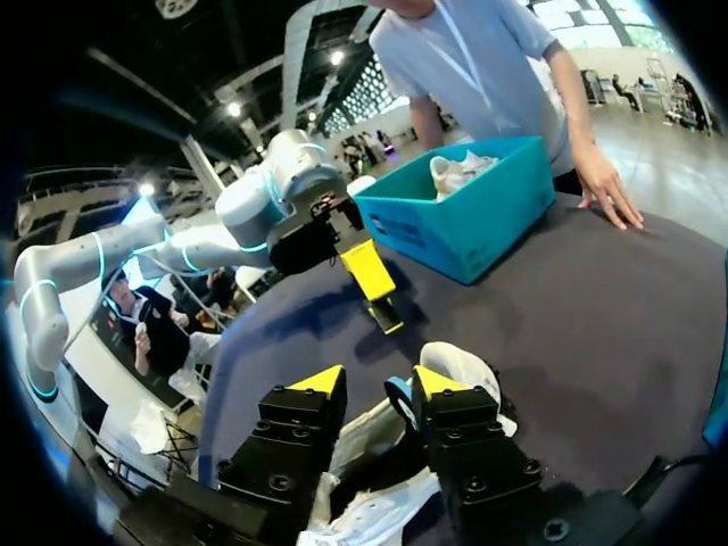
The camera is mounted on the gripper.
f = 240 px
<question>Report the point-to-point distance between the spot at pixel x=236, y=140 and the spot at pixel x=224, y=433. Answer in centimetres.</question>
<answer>760.4 cm</answer>
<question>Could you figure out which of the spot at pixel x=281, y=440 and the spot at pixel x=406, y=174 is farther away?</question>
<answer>the spot at pixel x=406, y=174</answer>
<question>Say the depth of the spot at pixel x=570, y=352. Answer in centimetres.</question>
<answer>18.3 cm</answer>
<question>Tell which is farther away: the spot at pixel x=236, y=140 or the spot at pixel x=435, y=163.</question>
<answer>the spot at pixel x=236, y=140</answer>
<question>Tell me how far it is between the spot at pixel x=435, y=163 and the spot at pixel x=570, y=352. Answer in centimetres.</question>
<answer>51.4 cm</answer>
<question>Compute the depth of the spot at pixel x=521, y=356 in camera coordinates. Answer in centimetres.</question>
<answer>21.7 cm</answer>
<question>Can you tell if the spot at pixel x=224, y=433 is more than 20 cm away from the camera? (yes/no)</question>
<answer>yes</answer>
